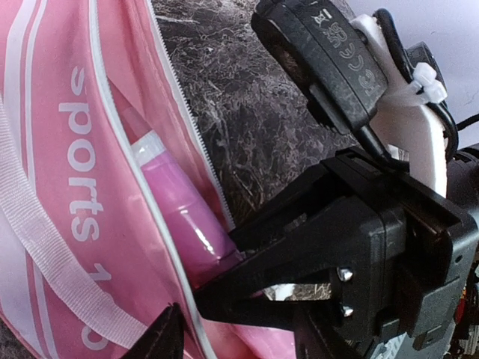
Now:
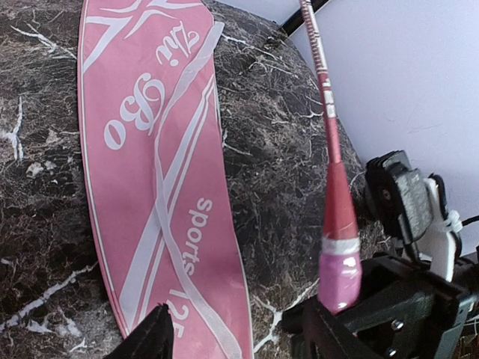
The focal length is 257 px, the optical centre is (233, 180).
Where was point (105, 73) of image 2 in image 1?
out of view
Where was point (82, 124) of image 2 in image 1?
out of view
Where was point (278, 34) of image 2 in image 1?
out of view
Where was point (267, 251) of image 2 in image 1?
[248, 184]
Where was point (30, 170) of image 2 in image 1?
out of view
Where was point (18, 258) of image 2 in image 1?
out of view
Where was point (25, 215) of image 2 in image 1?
out of view
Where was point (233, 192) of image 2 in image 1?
hidden
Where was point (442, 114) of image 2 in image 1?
out of view
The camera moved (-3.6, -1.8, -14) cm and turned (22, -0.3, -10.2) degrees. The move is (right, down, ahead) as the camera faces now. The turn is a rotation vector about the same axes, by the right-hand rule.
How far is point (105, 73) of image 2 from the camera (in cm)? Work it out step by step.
Match in image 1: out of view, so can't triangulate
Depth ~ 24.2 cm
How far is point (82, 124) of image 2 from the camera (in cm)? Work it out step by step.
Match in image 1: out of view, so can't triangulate
Depth ~ 20.7 cm
